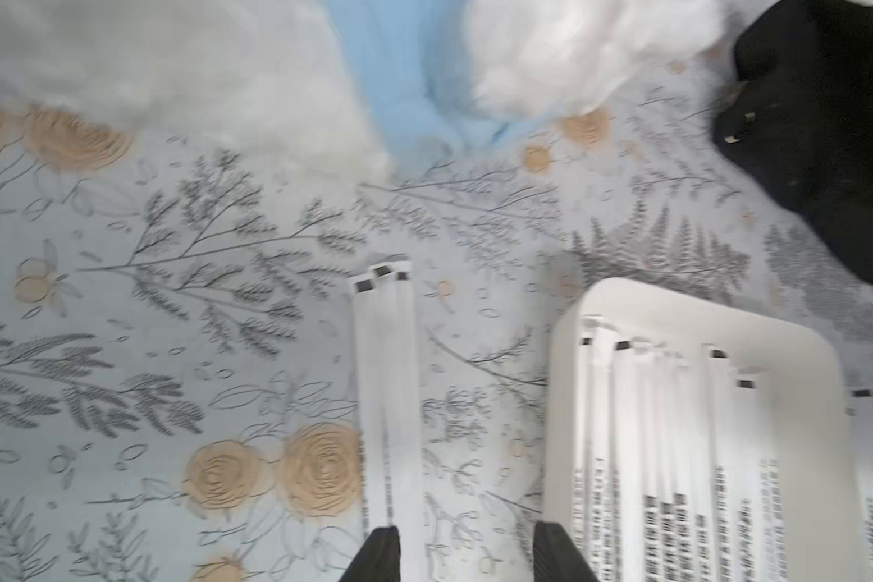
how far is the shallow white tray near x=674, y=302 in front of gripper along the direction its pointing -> 13.3 centimetres
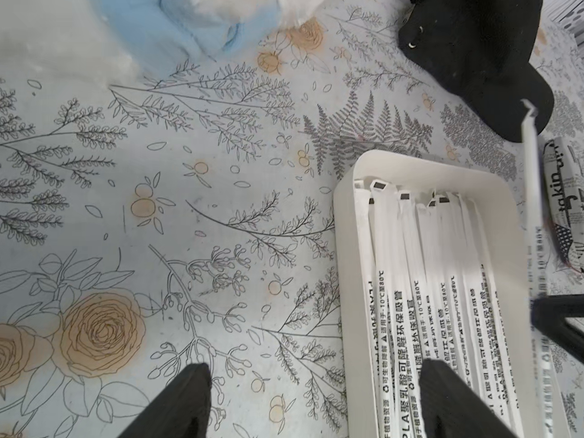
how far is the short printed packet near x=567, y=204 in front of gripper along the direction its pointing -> 26.2 centimetres
